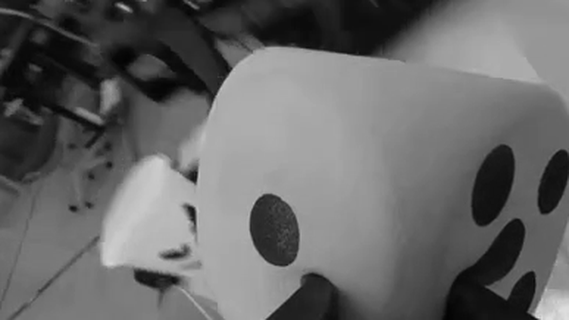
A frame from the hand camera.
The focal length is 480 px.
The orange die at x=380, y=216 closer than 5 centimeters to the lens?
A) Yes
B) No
B)
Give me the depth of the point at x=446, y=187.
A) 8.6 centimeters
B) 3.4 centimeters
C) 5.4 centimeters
A)
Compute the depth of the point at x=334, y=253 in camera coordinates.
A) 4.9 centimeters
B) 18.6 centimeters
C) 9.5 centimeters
C)
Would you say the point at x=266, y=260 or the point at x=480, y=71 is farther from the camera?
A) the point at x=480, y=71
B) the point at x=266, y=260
A)
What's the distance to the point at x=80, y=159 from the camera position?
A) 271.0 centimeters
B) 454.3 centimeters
B)
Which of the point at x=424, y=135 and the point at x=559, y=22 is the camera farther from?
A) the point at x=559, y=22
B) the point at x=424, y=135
A)
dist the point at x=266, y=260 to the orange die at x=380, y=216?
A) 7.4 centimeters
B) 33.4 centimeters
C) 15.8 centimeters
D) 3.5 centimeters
D)
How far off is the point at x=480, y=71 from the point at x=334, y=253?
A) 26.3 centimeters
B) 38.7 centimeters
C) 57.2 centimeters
B)
